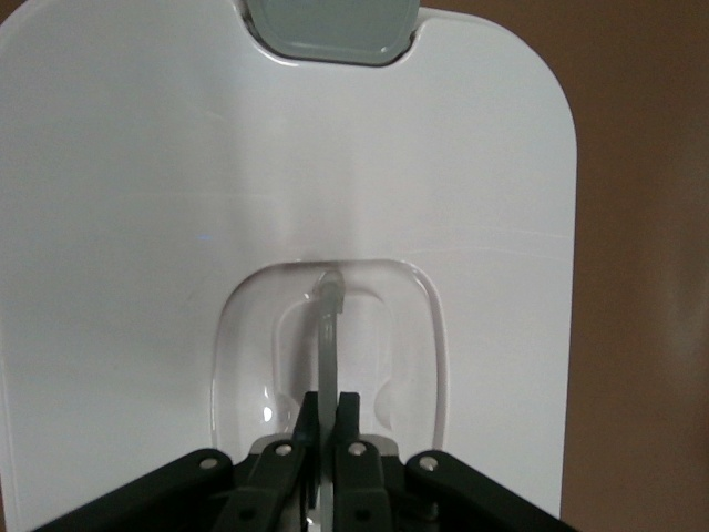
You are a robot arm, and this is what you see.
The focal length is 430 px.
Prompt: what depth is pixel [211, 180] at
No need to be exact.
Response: 16 cm

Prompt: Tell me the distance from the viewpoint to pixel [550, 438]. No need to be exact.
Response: 21 cm

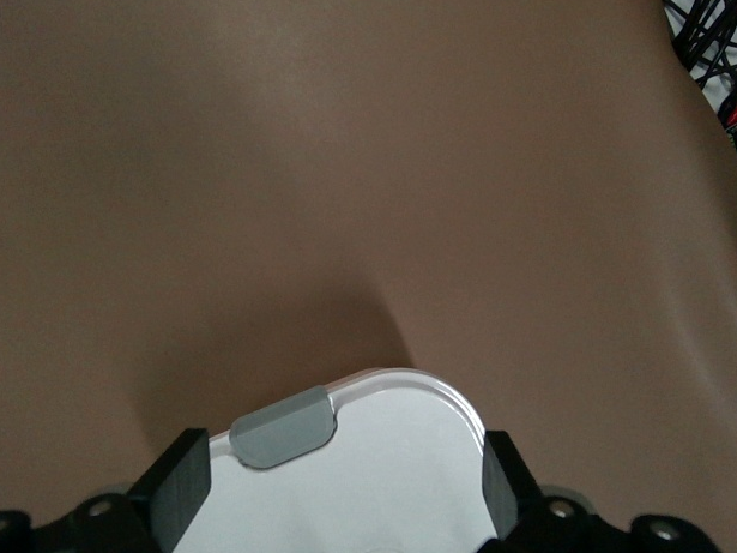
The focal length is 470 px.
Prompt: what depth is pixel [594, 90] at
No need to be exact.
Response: 46 cm

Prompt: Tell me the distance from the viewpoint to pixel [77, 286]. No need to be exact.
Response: 43 cm

